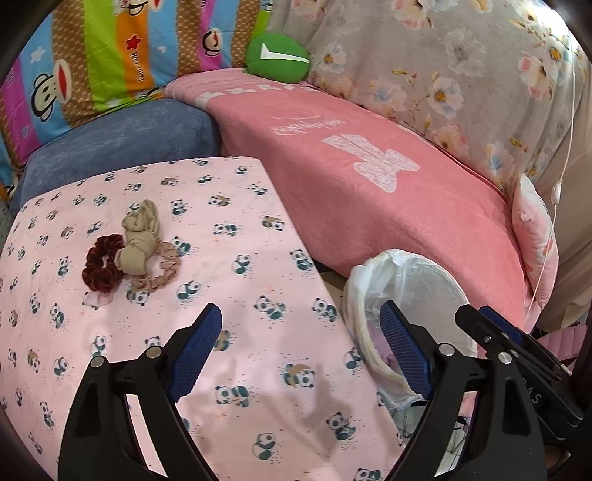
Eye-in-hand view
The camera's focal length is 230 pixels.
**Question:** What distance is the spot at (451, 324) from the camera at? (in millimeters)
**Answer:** 340mm

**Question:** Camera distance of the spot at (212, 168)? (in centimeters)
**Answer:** 41.2cm

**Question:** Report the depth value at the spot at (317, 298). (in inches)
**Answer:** 11.2in

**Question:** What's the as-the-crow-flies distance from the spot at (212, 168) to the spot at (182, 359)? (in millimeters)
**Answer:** 411mm

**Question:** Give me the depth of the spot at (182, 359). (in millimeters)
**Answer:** 72mm

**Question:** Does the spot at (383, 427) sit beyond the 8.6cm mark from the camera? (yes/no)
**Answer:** yes

